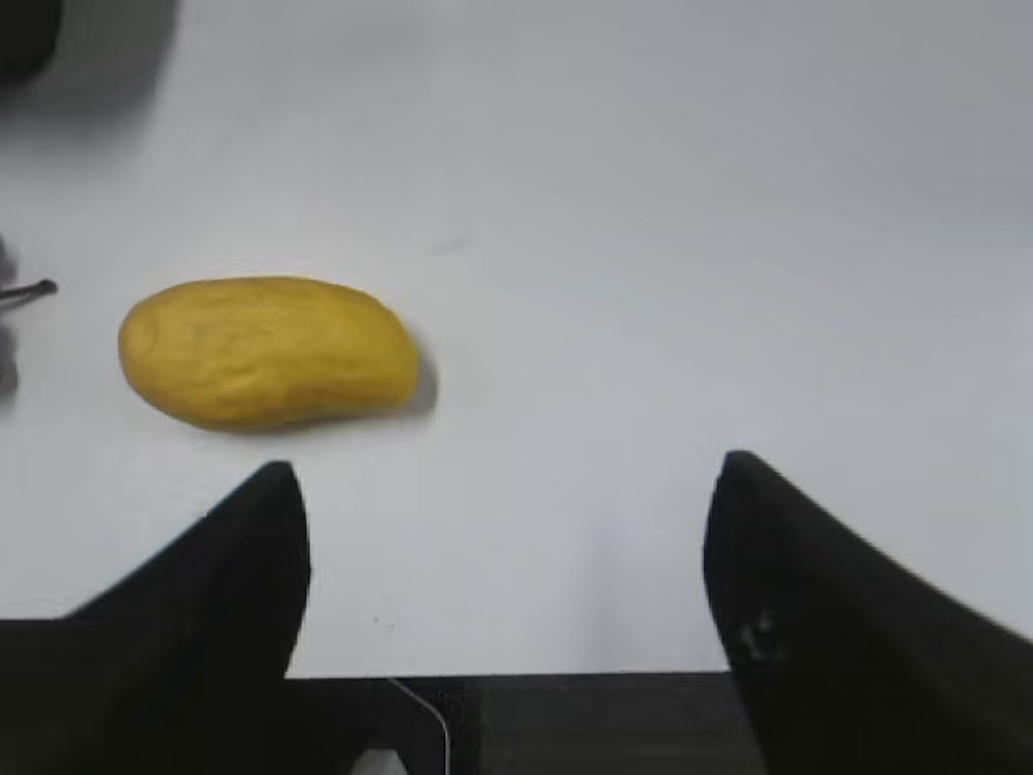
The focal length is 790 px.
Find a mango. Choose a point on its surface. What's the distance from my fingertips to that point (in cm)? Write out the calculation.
Where the fingertips would meet: pixel (512, 524), depth ≈ 12.1 cm
Mango: pixel (267, 349), depth ≈ 32.0 cm
Ahead = object depth - fingertip depth = 32.0 - 12.1 = 19.9 cm
Right of the fingertips ≈ -10.1 cm
Down from the fingertips ≈ -2.9 cm
Distance = √(ahead² + right² + down²) = √(19.9² + (-10.1)² + (-2.9)²) = 22.5 cm
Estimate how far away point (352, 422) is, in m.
0.375
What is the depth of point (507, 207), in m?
0.414
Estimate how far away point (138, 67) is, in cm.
45.9
